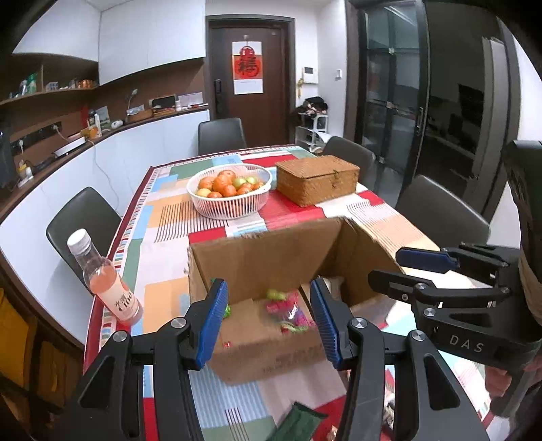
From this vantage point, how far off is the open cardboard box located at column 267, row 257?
Maybe 298 millimetres.

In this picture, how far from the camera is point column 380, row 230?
About 510 millimetres.

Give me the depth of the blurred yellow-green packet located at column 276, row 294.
It's 341 millimetres away.

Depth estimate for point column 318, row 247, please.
Roughly 319 millimetres from the viewpoint.

